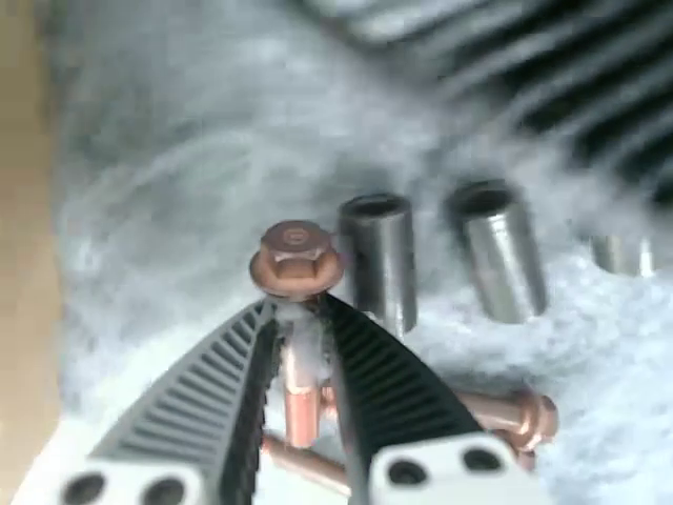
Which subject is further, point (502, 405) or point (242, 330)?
point (502, 405)

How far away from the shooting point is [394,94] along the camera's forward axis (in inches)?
4.36

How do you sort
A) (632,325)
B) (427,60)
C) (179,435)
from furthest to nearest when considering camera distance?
(632,325) > (427,60) > (179,435)

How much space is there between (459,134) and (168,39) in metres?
0.069

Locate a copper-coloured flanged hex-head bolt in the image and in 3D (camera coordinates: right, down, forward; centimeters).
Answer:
(298,257), at (-0.9, 0.0, 10.6)

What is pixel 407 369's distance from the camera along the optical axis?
0.098 m

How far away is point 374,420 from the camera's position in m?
0.088

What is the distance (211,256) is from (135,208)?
0.074ft

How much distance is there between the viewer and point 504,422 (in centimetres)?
15.1

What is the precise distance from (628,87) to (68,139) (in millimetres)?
132

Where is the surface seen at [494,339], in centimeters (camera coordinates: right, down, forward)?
(4.9, 2.6, 14.9)

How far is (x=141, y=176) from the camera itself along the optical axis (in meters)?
0.117

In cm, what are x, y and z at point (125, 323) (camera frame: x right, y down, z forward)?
(-6.2, 2.0, 13.9)

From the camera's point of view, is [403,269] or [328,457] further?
[328,457]

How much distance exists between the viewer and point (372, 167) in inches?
4.69

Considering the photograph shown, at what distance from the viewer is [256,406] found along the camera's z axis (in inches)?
3.84

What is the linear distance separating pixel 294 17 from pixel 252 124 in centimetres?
2.5

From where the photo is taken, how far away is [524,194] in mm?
125
